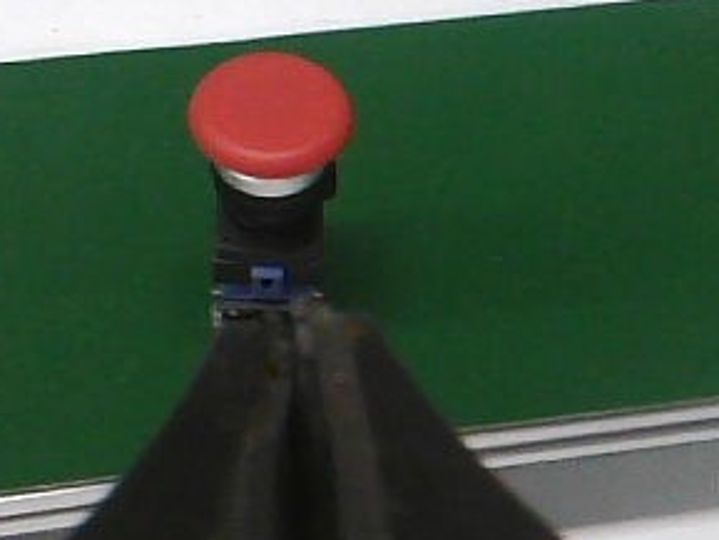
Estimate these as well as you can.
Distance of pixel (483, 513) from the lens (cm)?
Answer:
8.3 cm from the camera.
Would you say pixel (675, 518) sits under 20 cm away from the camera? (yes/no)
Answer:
No.
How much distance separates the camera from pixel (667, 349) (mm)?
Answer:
About 337 mm from the camera.
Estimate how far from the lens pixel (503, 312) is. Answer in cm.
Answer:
It's 34.1 cm away.
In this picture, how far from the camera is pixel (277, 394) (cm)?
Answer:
It's 10.2 cm away.
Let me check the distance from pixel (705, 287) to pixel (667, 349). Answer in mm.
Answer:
Straight line: 25 mm.
